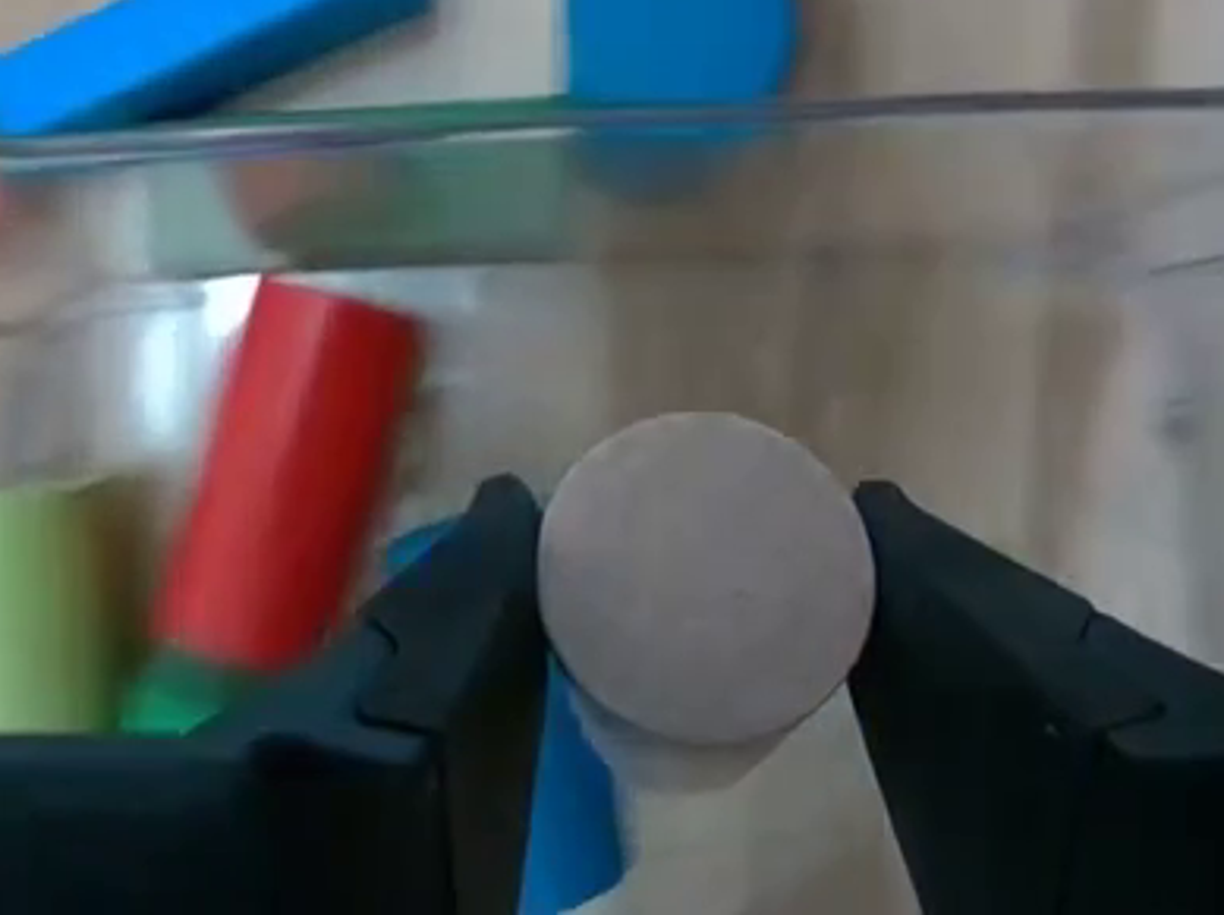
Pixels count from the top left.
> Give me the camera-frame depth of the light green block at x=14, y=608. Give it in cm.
15.2
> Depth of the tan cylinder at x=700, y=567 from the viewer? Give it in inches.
3.5
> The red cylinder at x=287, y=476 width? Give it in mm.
27
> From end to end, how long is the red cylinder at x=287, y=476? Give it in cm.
5.8
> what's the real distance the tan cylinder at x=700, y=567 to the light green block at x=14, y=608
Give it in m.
0.117
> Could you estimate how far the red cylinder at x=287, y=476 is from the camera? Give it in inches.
6.0
